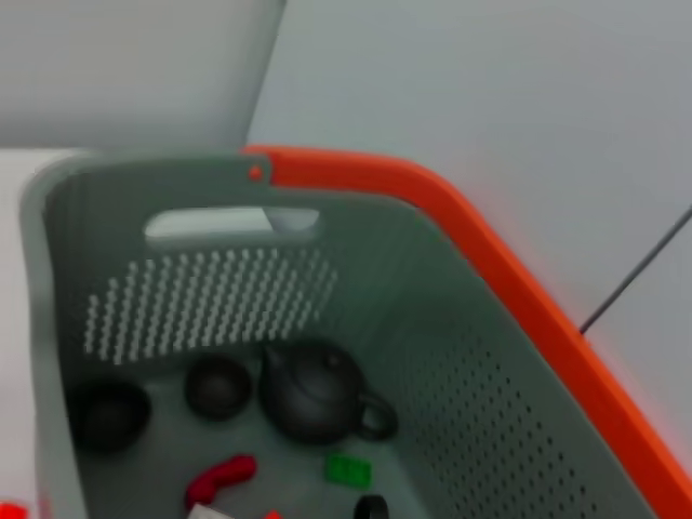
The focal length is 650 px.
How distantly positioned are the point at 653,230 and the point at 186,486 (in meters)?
0.307

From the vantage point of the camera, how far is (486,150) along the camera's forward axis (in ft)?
1.329

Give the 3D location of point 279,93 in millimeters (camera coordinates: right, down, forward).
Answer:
(-68, -157, 607)

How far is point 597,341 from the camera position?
0.350 metres

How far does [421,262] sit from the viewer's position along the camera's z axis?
426mm

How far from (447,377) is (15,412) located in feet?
0.882

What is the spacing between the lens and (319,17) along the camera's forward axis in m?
0.537

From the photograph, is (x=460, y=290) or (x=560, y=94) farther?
(x=460, y=290)

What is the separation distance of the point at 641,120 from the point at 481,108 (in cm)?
10.6

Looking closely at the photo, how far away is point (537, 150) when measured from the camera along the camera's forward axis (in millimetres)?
373

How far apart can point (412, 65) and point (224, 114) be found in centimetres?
25.4

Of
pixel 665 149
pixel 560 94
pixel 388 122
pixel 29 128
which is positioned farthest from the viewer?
pixel 29 128

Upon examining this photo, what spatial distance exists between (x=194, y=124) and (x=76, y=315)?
0.320 m

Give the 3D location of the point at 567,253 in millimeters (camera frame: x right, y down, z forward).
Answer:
(118, -5, 362)

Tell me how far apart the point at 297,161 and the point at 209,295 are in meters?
0.107

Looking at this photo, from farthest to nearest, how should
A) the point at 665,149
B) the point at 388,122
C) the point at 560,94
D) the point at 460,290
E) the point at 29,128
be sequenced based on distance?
the point at 29,128 > the point at 388,122 > the point at 460,290 > the point at 560,94 > the point at 665,149

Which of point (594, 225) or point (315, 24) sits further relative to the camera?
point (315, 24)

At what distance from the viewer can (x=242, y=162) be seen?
0.351 metres

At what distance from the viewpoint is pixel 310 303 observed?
464mm

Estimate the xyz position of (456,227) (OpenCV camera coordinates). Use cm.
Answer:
(6.4, -2.2, 40.4)

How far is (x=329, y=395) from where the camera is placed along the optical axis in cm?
44.5

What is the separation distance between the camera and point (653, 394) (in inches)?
13.00

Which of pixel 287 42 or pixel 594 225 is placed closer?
pixel 594 225
